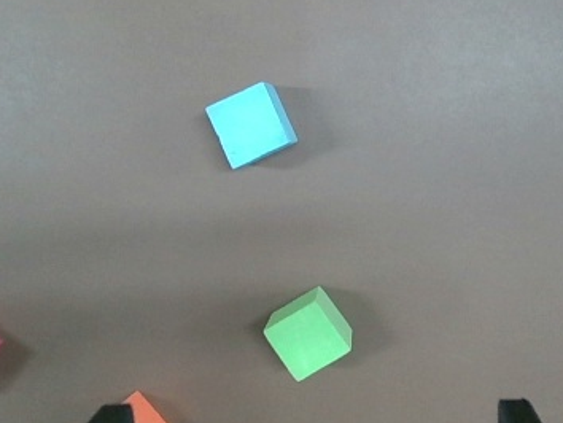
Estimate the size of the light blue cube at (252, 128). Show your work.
Physical span: about 6.5 cm
Endpoints: (236, 92), (266, 157)
Apparent span = sqrt((266 - 236)^2 + (157 - 92)^2) = 72 px
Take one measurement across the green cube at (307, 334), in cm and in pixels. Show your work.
Physical span: about 7.2 cm
Endpoints: (275, 354), (340, 315)
Apparent span = sqrt((340 - 275)^2 + (354 - 315)^2) = 76 px
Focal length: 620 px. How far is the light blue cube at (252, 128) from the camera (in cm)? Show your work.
Distance = focal length * physical span / apparent span = 620 * 6.5 / 72 = 56.0 cm
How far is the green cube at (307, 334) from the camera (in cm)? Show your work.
Distance = focal length * physical span / apparent span = 620 * 7.2 / 76 = 58.7 cm
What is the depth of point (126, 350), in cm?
64.5
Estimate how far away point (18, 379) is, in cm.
65.1
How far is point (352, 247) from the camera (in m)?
0.627
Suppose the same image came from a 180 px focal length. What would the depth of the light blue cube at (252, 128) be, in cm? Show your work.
Distance = focal length * physical span / apparent span = 180 * 6.5 / 72 = 16.2 cm
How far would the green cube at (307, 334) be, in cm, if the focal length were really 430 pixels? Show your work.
Distance = focal length * physical span / apparent span = 430 * 7.2 / 76 = 40.7 cm
